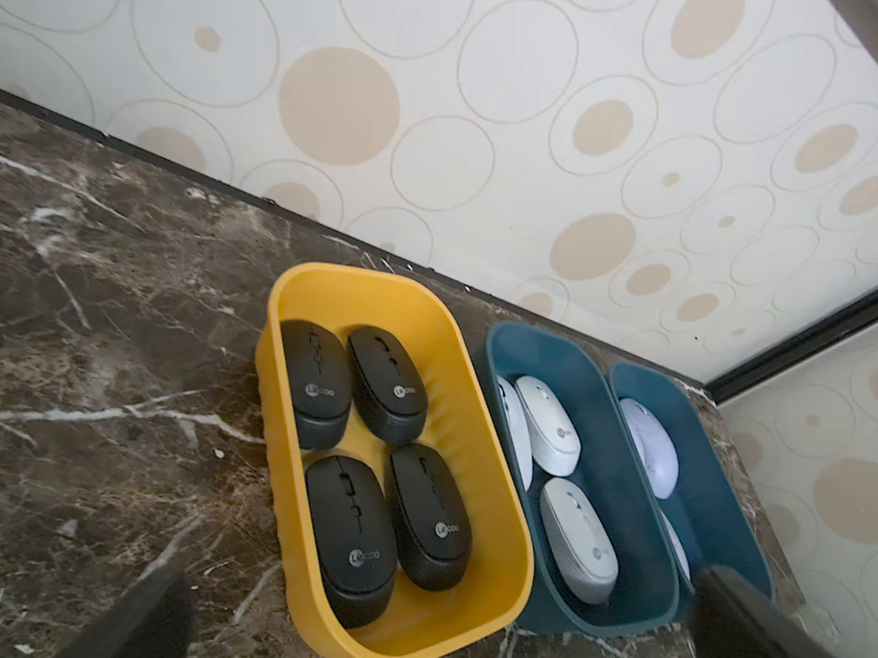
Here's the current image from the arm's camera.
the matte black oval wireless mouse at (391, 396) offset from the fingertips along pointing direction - 0.255m
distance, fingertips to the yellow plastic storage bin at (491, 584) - 0.278m
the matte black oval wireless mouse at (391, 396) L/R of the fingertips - left
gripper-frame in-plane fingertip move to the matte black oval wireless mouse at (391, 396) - left: 0.035m / down: 0.142m
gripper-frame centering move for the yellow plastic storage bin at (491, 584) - right: 0.037m / down: 0.221m
